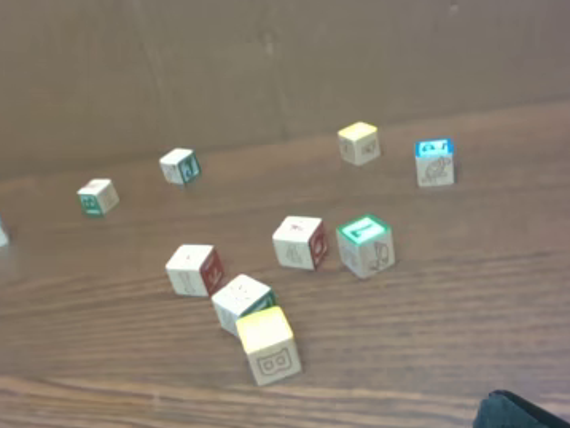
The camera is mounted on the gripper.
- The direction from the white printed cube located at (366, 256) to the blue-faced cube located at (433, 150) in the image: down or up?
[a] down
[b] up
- b
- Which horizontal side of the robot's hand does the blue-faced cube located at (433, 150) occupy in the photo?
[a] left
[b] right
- b
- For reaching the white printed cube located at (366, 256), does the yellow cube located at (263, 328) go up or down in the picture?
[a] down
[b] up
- b
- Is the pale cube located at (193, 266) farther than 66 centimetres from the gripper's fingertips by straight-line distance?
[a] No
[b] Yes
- a
